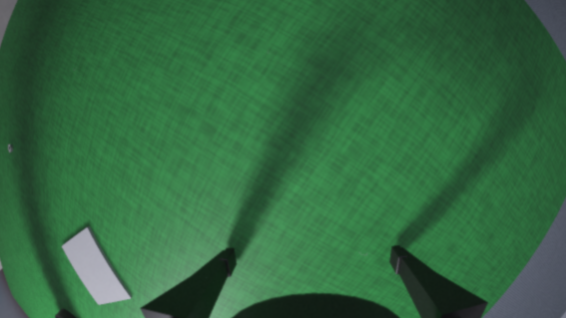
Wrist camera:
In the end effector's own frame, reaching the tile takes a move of 8 in to the left, 1 in down and 0 in back.
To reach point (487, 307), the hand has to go right.
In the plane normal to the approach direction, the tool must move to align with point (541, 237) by 9 in to the right and 0 in down.
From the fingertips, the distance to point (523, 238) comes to 8 in.
